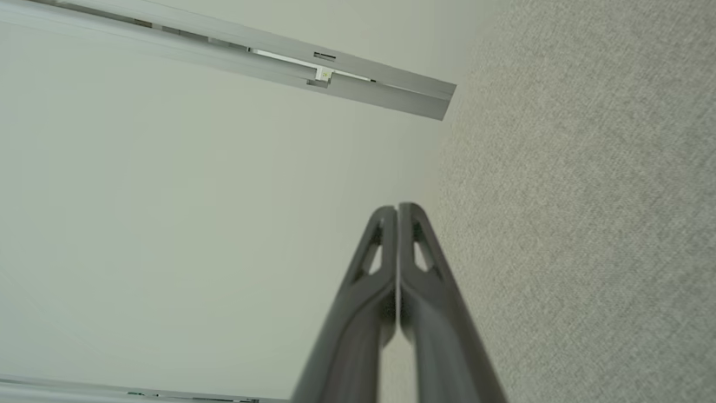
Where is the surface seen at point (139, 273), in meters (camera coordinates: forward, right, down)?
(0.954, -0.471, 0.154)

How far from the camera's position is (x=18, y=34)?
64.4 centimetres

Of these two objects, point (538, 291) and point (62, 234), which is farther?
point (62, 234)

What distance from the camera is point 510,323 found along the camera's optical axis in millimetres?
236

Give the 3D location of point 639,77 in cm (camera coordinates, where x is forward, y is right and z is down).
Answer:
(17.6, 12.2, -5.4)

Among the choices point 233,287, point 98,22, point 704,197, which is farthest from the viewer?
point 233,287

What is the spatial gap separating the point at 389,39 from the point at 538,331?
0.57 m

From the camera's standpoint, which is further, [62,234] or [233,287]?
[233,287]

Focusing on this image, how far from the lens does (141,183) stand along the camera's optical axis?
0.82 meters

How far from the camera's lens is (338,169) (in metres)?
0.83

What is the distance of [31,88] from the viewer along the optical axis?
2.272 ft

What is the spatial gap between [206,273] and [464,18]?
0.74 meters

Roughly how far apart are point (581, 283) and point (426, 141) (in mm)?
625

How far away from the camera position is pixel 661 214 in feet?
0.51

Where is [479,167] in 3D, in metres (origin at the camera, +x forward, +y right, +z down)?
(0.308, 0.089, -0.025)

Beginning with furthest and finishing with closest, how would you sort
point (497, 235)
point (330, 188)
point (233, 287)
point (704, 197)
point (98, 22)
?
point (233, 287), point (330, 188), point (98, 22), point (497, 235), point (704, 197)

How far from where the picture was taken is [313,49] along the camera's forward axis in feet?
2.25

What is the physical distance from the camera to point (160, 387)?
4.010ft

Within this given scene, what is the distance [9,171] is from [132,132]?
0.24m

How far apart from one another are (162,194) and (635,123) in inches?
32.57

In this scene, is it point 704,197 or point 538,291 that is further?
point 538,291

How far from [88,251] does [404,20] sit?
77.3 cm

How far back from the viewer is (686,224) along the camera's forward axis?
0.15m
